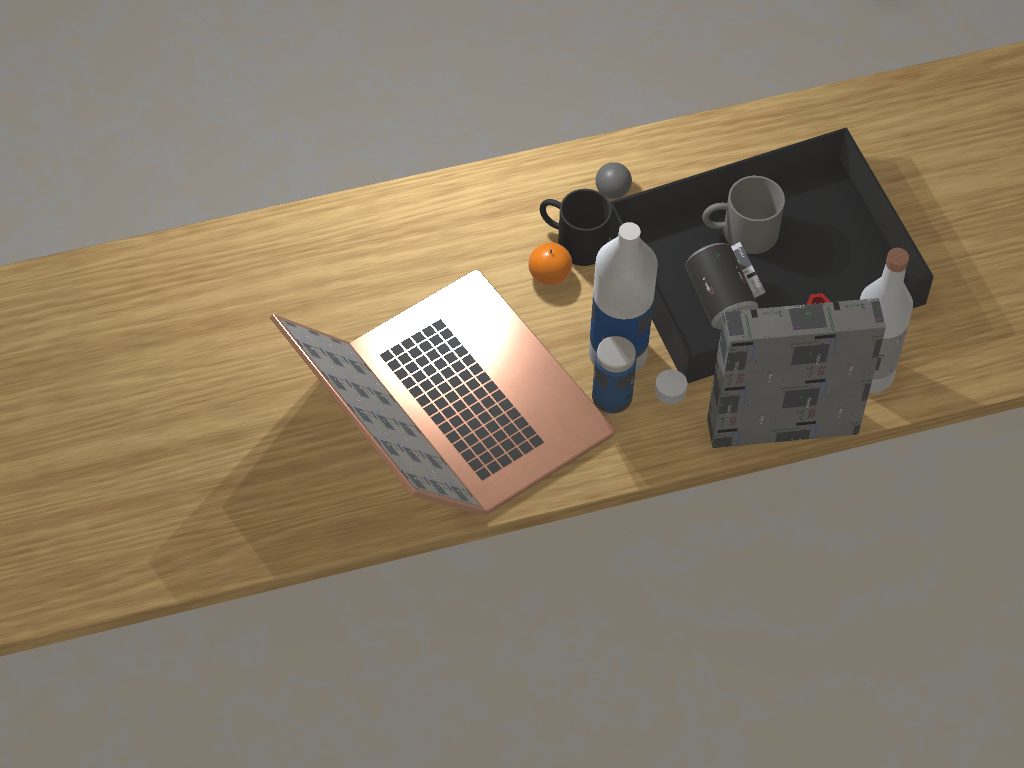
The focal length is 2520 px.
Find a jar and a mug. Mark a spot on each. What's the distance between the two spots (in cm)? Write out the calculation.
Jar: at (614, 374), depth ~ 361.5 cm
Mug: at (751, 214), depth ~ 389.6 cm
Difference across the image ~ 33.4 cm
Depth difference = 389.6 - 361.5 = 28.1 cm
Distance = sqrt(difference across the image**2 + depth difference**2) = sqrt(33.4**2 + 28.1**2) = 43.6 cm
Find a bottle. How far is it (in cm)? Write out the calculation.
Position in the image: (624, 292)
Edges: (593, 292), (653, 299)
Apparent size = sqrt((653 - 593)**2 + (299 - 292)**2) = 60 px
Physical size ~ 8.7 cm
Distance = focal length * physical size / apparent size = 2520 * 8.7 / 60 = 365.4 cm
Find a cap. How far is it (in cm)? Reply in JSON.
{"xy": [671, 386], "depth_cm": 370.9}
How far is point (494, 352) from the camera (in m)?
3.75
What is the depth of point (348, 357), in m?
3.68
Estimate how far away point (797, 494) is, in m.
4.41
